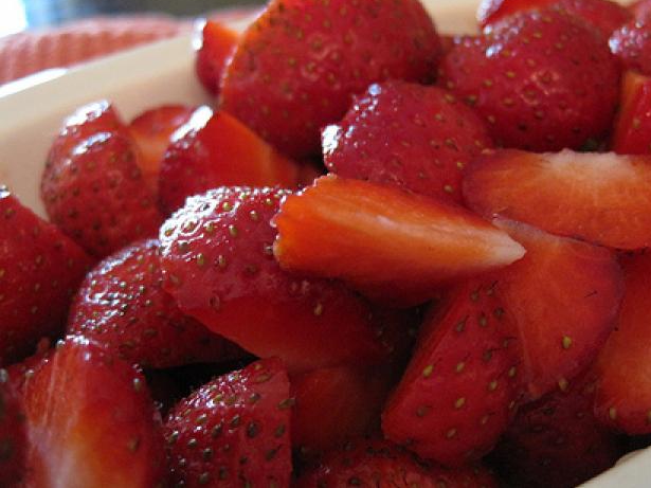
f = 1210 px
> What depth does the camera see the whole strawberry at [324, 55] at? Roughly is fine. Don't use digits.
Nineteen centimetres.
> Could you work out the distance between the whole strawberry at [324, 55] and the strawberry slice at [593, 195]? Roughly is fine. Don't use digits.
Five centimetres.
